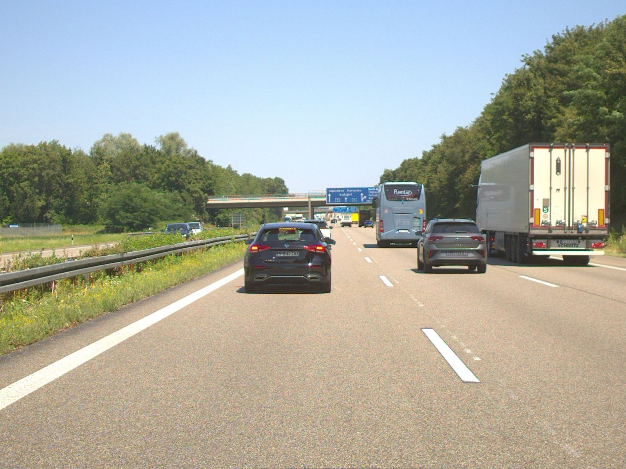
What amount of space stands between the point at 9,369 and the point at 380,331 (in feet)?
21.0

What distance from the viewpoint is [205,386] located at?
40.7ft

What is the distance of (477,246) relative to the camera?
36158 millimetres

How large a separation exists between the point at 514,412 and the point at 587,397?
116 cm

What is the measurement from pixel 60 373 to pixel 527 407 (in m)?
4.83

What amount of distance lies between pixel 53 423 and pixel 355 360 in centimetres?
509

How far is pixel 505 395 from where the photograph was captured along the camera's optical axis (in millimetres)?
11731

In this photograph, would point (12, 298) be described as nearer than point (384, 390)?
No

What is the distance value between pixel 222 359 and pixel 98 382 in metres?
2.28

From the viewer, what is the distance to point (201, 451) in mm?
8952

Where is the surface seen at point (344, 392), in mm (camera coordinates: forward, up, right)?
(11955, -1406, 282)

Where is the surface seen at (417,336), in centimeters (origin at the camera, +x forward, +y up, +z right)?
(1775, -134, 139)

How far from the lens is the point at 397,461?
859cm

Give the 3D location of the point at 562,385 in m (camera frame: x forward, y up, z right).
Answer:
(12.63, -1.41, 2.35)

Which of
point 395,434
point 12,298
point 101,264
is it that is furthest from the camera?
point 101,264

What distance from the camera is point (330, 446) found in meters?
9.15

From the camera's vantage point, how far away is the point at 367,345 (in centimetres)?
1658

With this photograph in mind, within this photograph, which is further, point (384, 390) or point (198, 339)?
point (198, 339)

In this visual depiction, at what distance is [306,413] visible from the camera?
10.6 m

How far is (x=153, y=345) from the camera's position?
1641 centimetres

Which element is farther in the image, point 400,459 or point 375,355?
point 375,355

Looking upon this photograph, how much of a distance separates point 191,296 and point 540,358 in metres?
12.9

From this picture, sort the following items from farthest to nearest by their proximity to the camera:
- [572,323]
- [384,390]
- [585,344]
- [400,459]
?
1. [572,323]
2. [585,344]
3. [384,390]
4. [400,459]
